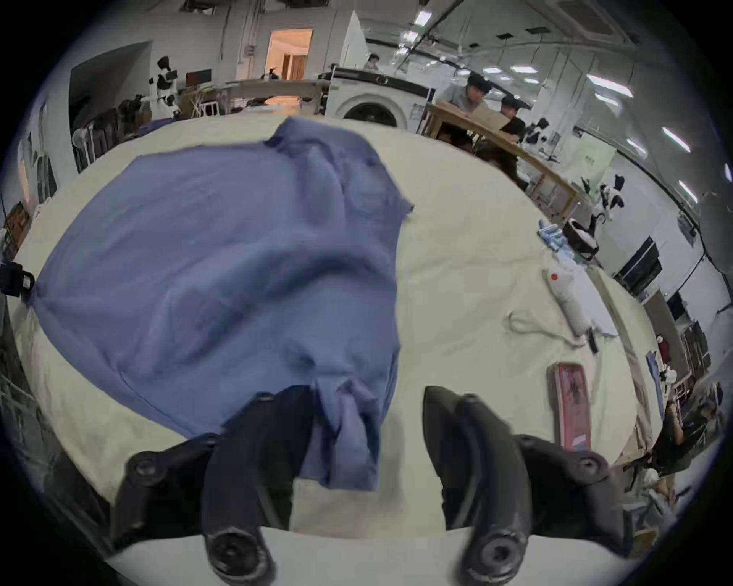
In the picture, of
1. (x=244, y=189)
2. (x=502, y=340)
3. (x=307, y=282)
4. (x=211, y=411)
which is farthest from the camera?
(x=244, y=189)

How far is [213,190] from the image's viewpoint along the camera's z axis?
0.710ft

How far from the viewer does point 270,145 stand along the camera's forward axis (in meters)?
0.31

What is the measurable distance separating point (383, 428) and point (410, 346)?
6.5 cm

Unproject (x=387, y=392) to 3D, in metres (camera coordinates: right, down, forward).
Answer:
(0.014, 0.065, 0.132)

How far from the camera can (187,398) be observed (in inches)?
3.80

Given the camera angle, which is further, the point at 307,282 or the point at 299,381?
the point at 307,282

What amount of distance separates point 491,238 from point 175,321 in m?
0.39

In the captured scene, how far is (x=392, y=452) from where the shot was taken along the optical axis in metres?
0.11

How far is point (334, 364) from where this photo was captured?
0.13 m

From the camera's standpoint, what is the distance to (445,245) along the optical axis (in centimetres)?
25.1

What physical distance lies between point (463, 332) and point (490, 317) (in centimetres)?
4.6

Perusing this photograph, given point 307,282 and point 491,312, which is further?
point 491,312

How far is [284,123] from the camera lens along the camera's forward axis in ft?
0.96

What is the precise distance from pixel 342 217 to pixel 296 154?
0.619ft

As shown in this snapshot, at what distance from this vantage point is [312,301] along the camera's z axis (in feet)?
0.50

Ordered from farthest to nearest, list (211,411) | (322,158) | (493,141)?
1. (493,141)
2. (322,158)
3. (211,411)

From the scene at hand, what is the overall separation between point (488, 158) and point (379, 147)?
6.433ft

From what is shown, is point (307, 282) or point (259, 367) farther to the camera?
point (307, 282)

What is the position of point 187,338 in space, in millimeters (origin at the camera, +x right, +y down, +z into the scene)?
(-120, 31, 111)

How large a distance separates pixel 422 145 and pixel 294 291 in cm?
73.4

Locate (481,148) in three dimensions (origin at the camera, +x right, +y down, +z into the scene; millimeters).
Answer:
(1121, -1406, 1616)

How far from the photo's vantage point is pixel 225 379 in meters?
0.11
